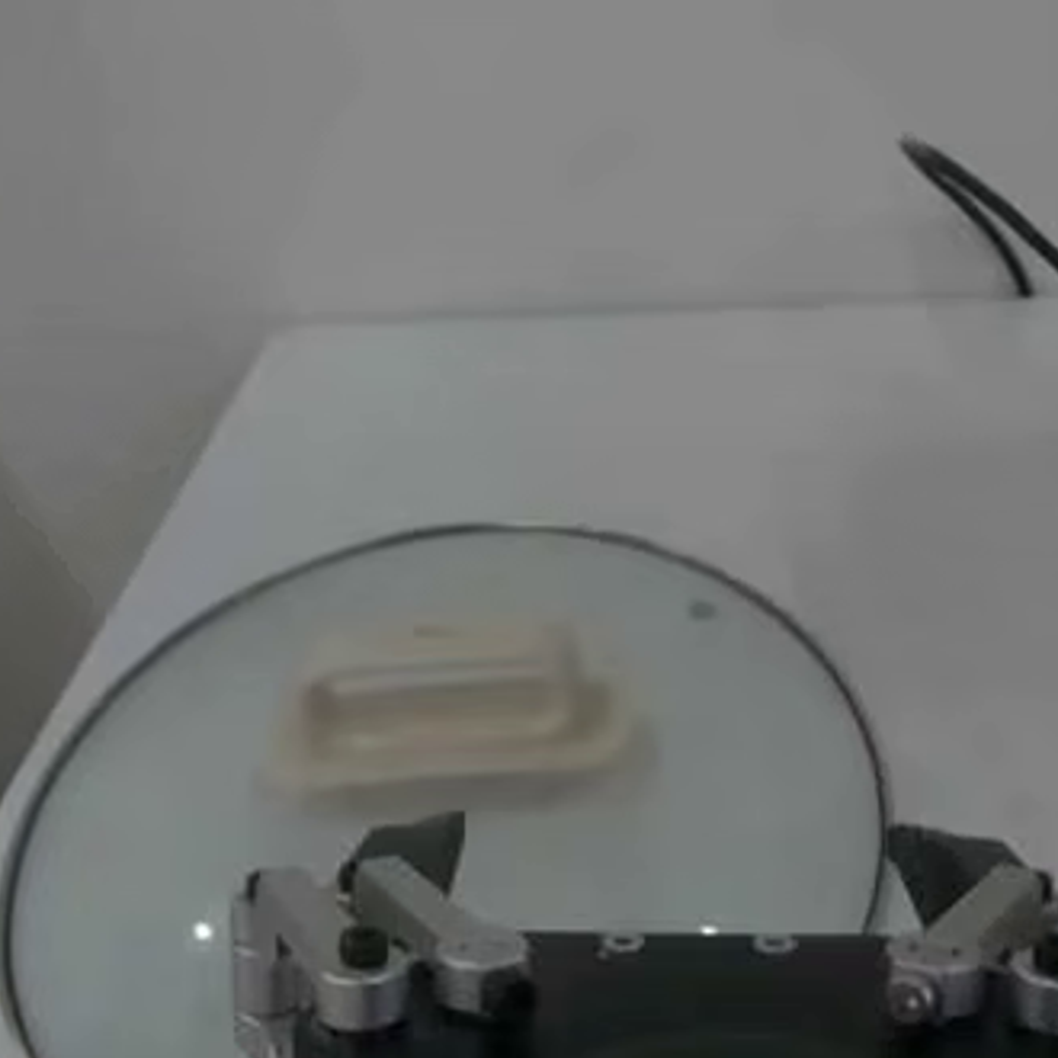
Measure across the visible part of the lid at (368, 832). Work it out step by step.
True size ≈ 27.9 cm
Edges: (2, 981), (819, 650)
Size in pixels = √((819 − 2)² + (981 − 650)²) = 882 px
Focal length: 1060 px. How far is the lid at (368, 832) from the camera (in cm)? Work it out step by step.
Depth = focal length × true size ÷ size in pixels = 1060 × 27.9 ÷ 882 = 33.5 cm
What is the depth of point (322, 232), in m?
0.586
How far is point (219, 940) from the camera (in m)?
0.306
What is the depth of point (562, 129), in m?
0.559
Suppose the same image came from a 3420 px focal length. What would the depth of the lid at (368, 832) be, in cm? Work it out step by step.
Depth = focal length × true size ÷ size in pixels = 3420 × 27.9 ÷ 882 = 108.2 cm
